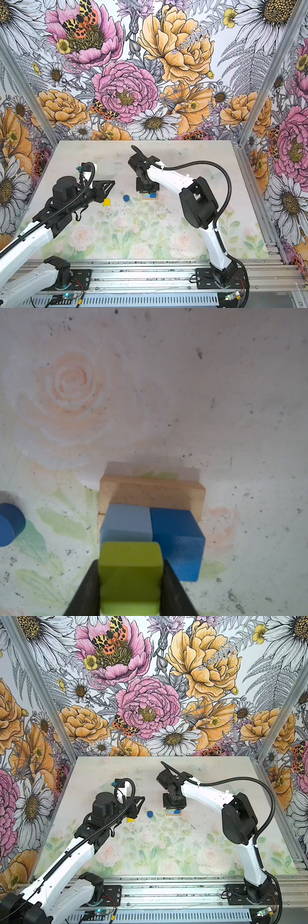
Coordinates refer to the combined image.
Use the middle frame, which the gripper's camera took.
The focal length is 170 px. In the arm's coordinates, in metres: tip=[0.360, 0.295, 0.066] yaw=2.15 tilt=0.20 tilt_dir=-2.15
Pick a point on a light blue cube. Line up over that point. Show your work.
Light blue cube: pixel (126, 521)
Going straight down, the gripper lands at: (128, 570)
Gap right in the image: about -0.003 m
Gap up in the image: about 0.017 m
Image right, in the arm's axes = (cos(yaw), sin(yaw)) = (cos(2.15), sin(2.15)) = (-0.547, 0.837)
Image up, in the arm's axes = (-sin(yaw), cos(yaw)) = (-0.837, -0.547)
Move = gap right * image right + gap up * image up = -0.003 * (-0.547, 0.837) + 0.017 * (-0.837, -0.547) = (-0.013, -0.012) m
New position = tip + move = (0.360, 0.295) + (-0.013, -0.012) = (0.347, 0.283) m
Distance to move = sqrt((-0.013)^2 + (-0.012)^2) = 0.018 m
Already lined up (within 0.02 m)? 0.018 < 0.02, so yes
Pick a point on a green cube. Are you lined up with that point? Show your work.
Green cube: pixel (130, 563)
Going straight down, the gripper lands at: (128, 570)
Gap right in the image: about 0.002 m
Gap up in the image: about 0.013 m
Image right, in the arm's axes = (cos(yaw), sin(yaw)) = (cos(2.15), sin(2.15)) = (-0.547, 0.837)
Image up, in the arm's axes = (-sin(yaw), cos(yaw)) = (-0.837, -0.547)
Move = gap right * image right + gap up * image up = 0.002 * (-0.547, 0.837) + 0.013 * (-0.837, -0.547) = (-0.012, -0.005) m
New position = tip + move = (0.360, 0.295) + (-0.012, -0.005) = (0.348, 0.290) m
Distance to move = sqrt((-0.012)^2 + (-0.005)^2) = 0.013 m
Lined up (within 0.02 m)? 0.013 < 0.02, so yes
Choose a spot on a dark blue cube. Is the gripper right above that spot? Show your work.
Dark blue cube: pixel (177, 537)
Going straight down, the gripper lands at: (128, 570)
Gap right in the image: about 0.027 m
Gap up in the image: about 0.014 m
Image right, in the arm's axes = (cos(yaw), sin(yaw)) = (cos(2.15), sin(2.15)) = (-0.547, 0.837)
Image up, in the arm's axes = (-sin(yaw), cos(yaw)) = (-0.837, -0.547)
Move = gap right * image right + gap up * image up = 0.027 * (-0.547, 0.837) + 0.014 * (-0.837, -0.547) = (-0.026, 0.015) m
New position = tip + move = (0.360, 0.295) + (-0.026, 0.015) = (0.334, 0.310) m
Distance to move = sqrt((-0.026)^2 + 0.015^2) = 0.030 m
Lined up (within 0.02 m)? 0.030 >= 0.02, so no
